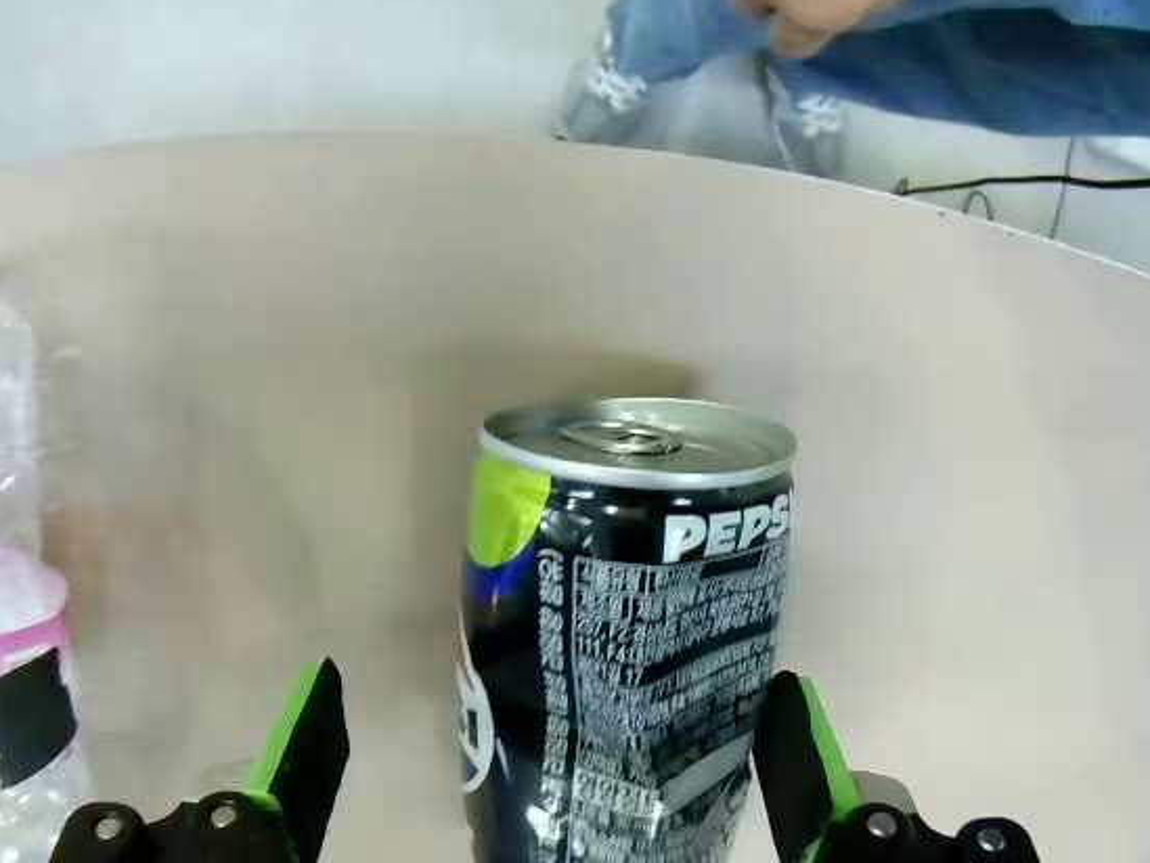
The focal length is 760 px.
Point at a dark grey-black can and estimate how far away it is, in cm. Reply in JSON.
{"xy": [631, 662], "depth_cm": 10.9}
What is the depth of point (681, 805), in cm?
11.9
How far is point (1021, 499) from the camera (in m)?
0.15
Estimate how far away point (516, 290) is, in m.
0.14
